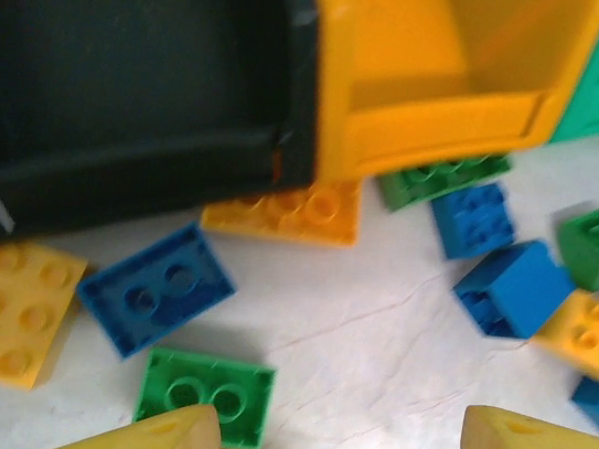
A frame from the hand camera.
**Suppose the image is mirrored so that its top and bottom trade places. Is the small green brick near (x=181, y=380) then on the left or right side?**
left

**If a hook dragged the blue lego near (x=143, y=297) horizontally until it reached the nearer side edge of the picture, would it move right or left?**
left

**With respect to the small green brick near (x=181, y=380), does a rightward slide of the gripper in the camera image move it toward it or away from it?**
away from it

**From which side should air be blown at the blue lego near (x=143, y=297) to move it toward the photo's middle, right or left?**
left

